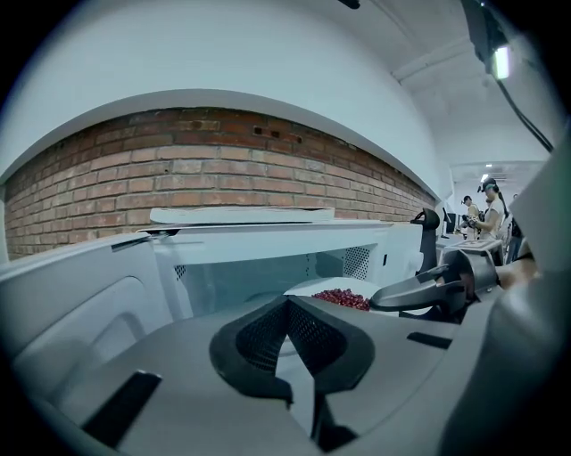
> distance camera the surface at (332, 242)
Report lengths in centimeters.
15.9 centimeters
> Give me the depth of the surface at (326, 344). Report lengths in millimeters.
62 millimeters
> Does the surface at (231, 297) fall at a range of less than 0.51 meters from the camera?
Yes
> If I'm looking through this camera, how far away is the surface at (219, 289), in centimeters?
33.0 centimeters
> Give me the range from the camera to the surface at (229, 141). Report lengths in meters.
0.444 meters
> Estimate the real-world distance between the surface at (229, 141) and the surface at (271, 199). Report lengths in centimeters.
28.9 centimeters
